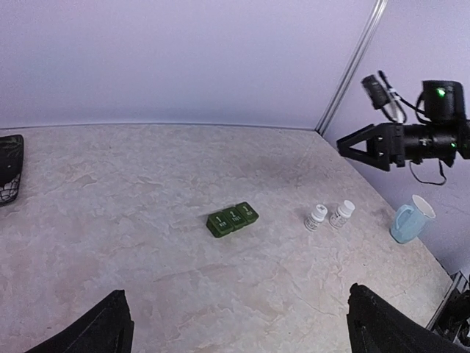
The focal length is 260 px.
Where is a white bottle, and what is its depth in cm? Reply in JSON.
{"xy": [317, 216], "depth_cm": 48.2}
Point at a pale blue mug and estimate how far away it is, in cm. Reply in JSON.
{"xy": [412, 217], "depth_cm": 51.1}
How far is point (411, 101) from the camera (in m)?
0.67
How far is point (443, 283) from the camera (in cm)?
48.6
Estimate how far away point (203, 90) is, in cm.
66.4
